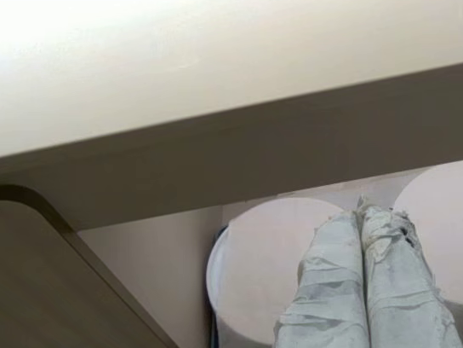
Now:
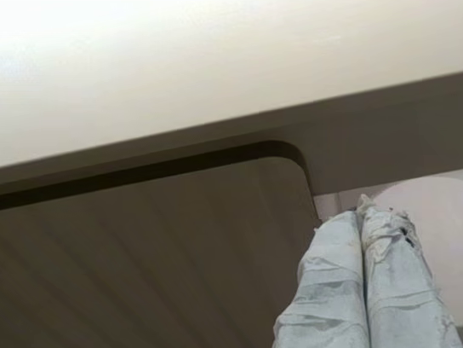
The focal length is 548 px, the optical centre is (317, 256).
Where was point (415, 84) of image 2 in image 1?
[99, 140]
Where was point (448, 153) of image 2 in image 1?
[177, 195]
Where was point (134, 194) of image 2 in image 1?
out of view
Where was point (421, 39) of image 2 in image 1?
[121, 96]
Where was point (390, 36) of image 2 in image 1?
[98, 92]
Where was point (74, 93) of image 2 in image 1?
out of view
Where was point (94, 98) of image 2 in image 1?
out of view
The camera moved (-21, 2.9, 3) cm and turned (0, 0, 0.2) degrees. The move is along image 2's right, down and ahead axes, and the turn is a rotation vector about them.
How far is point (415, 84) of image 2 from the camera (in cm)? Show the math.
Match in image 1: (99, 140)
Lens distortion: small
Corrected for the turn = (99, 140) rotated by (0, 0, -0.2) degrees = (99, 141)
Parallax in x = 99 - 415 = -316 px
Pixels from centre = 99 - 317 = -218 px
Depth = (focal length × move right - pixels from centre × move ahead) / parallax = (548 × (-21) - (-218) × 3) / (-316) = (-11508 - (-654)) / (-316) = -10854 / (-316) = 34.3 cm
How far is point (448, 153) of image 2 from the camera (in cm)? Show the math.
Match in image 1: (177, 195)
Lens distortion: small
Corrected for the turn = (177, 195) rotated by (0, 0, -0.2) degrees = (177, 195)
Parallax in x = 177 - 448 = -271 px
Pixels from centre = 177 - 317 = -140 px
Depth = (focal length × move right - pixels from centre × move ahead) / parallax = (548 × (-21) - (-140) × 3) / (-271) = (-11508 - (-420)) / (-271) = -11088 / (-271) = 40.9 cm
